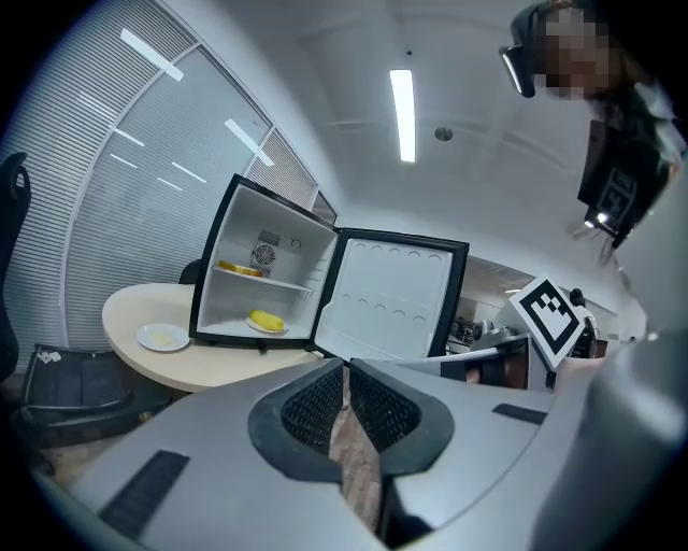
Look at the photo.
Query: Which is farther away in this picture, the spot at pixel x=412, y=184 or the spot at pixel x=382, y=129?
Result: spot at pixel x=412, y=184
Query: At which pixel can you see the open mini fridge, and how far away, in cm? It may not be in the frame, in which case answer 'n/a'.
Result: x=230, y=230, 52 centimetres
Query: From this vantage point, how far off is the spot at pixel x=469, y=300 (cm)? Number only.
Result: 304
